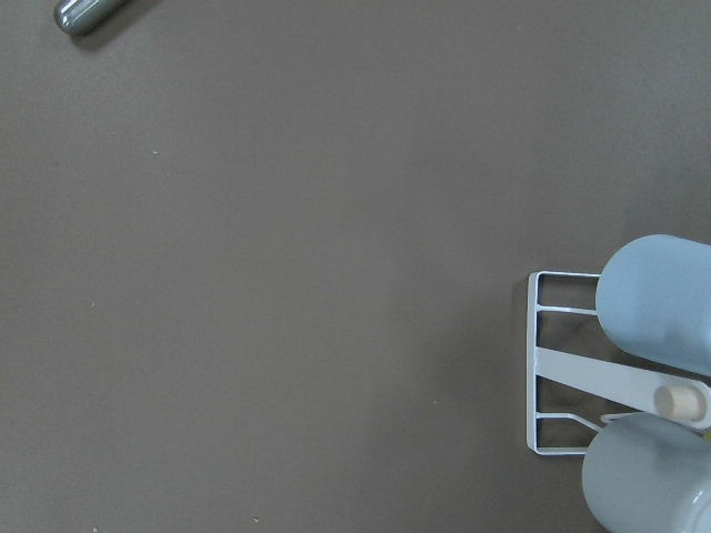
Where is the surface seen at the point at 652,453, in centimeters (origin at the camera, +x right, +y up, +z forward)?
(15.6, -9.7, 27.1)

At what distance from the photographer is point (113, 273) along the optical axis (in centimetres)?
36.7

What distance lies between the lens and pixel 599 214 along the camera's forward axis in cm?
39.6

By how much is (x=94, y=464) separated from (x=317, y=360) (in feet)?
0.553

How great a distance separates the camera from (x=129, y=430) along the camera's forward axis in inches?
14.16

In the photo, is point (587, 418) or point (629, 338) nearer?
point (629, 338)

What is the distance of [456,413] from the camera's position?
0.377 meters

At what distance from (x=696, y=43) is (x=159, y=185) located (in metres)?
0.436

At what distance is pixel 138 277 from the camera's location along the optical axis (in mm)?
368

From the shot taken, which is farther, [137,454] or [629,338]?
[137,454]

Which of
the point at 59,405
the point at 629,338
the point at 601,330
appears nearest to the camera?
the point at 629,338

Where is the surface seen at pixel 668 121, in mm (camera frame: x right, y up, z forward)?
(247, 117, 407)

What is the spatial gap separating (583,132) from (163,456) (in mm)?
393

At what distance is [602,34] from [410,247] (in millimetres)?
231

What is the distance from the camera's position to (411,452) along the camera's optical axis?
14.68 inches

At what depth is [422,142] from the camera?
39.0 centimetres

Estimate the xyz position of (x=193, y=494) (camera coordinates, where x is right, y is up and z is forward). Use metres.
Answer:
(-0.113, -0.157, 0.360)

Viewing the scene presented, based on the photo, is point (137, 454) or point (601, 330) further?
point (601, 330)

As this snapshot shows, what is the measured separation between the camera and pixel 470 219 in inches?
15.28

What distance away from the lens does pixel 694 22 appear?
41.6 cm

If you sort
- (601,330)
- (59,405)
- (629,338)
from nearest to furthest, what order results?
1. (629,338)
2. (59,405)
3. (601,330)

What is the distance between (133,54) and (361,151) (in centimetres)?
18.2

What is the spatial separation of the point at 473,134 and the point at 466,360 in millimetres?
170
